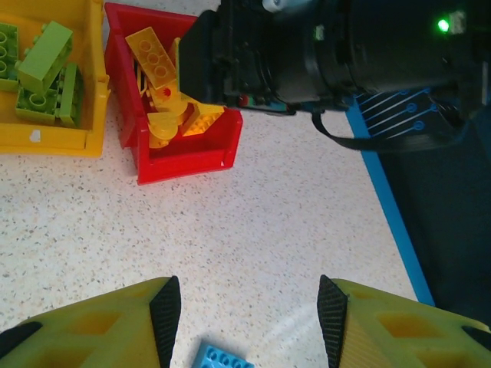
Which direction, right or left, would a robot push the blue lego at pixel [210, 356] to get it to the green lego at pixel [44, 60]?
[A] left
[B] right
A
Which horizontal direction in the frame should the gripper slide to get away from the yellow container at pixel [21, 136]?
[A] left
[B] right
B
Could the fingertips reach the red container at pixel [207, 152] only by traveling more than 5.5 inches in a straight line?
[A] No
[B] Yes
B
